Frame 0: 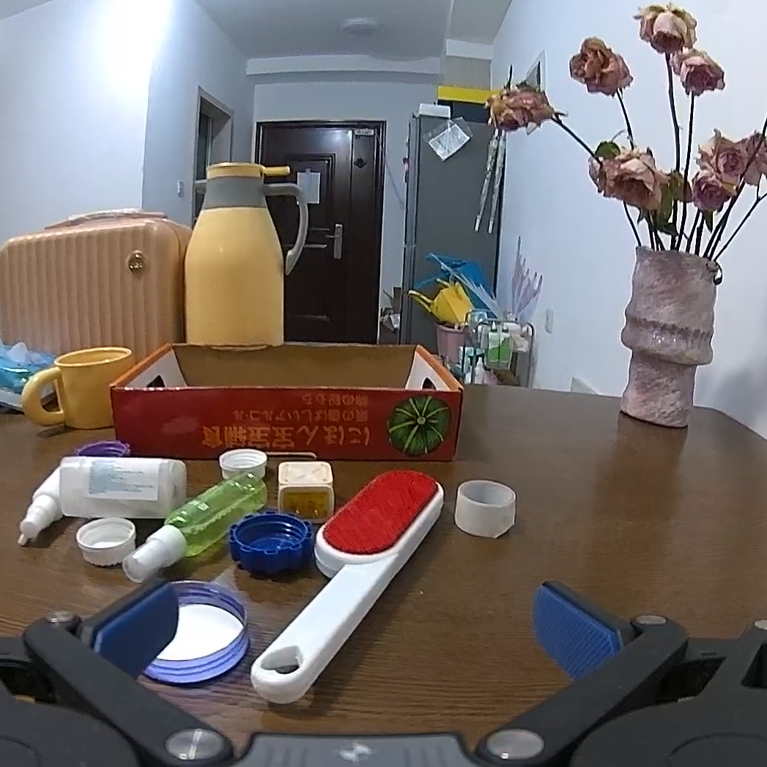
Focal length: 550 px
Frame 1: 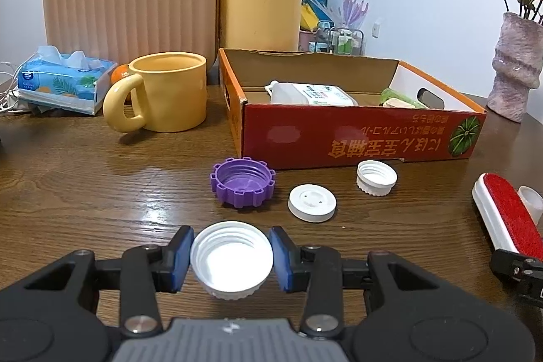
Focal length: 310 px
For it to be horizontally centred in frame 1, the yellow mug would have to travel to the right.
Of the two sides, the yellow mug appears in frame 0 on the left.
